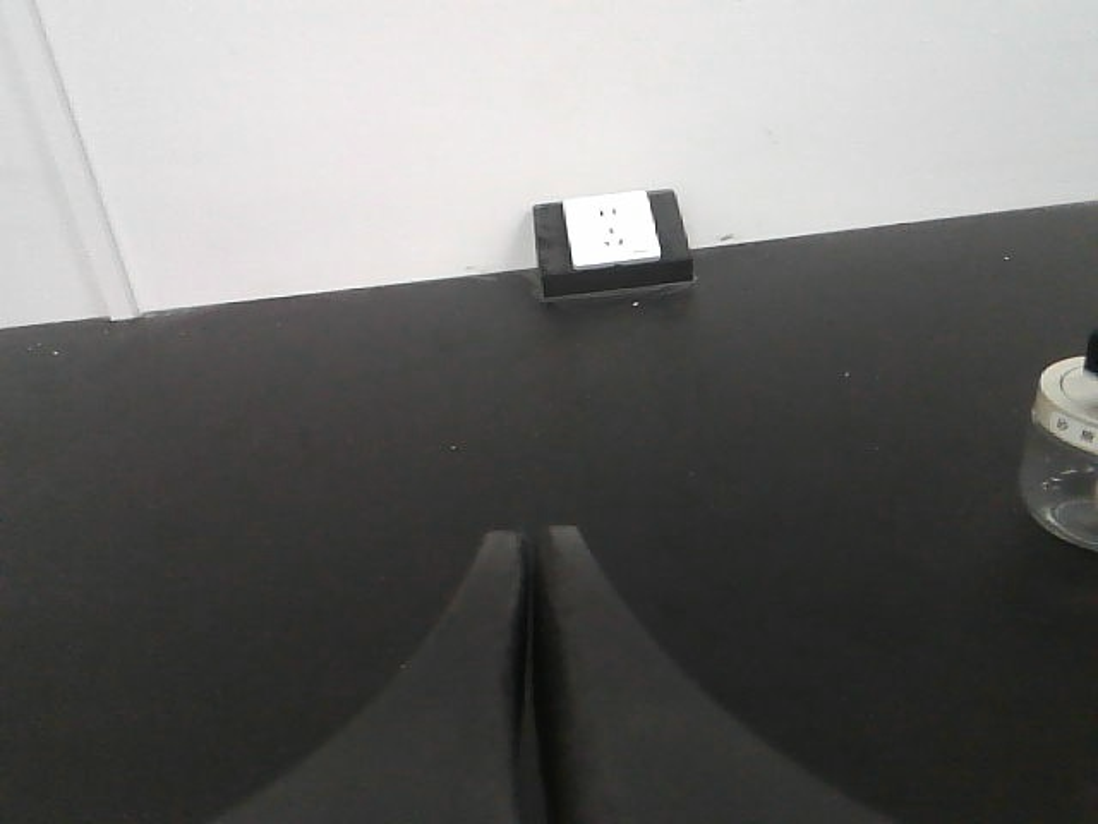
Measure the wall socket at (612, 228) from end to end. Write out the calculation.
Physical size: about 8.6 cm
Opposite edges: (568, 235), (655, 223)
Apparent size = sqrt((655 - 568)^2 + (235 - 223)^2) = 88 px
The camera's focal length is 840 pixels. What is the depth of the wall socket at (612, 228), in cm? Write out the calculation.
Distance from the camera = focal length * physical size / apparent size = 840 * 8.6 / 88 = 82.1 cm
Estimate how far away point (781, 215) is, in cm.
89.0
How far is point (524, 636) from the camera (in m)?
0.094
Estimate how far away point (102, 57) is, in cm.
77.9
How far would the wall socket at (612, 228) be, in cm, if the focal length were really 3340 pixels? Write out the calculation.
Distance from the camera = focal length * physical size / apparent size = 3340 * 8.6 / 88 = 326.4 cm
